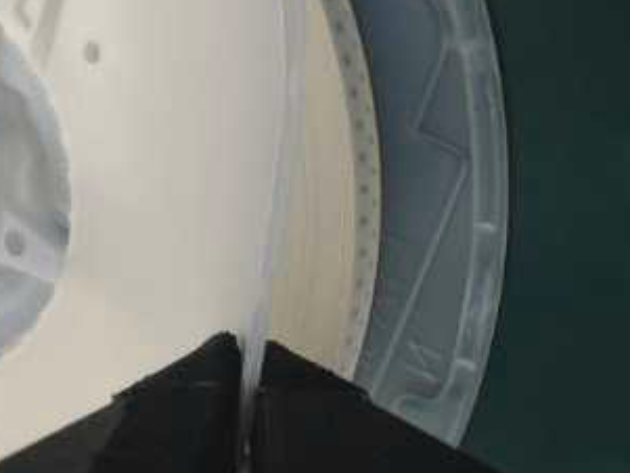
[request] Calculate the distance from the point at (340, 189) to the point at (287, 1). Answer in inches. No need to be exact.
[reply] 1 inch.
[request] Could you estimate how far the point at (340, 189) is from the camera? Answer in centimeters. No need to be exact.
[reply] 17 centimeters.
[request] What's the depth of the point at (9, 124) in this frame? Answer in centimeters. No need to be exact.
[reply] 20 centimeters.
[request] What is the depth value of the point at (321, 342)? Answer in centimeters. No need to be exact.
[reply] 17 centimeters.
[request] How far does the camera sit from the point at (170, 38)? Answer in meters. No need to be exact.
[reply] 0.17 meters.
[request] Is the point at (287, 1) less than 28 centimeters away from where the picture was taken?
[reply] Yes.
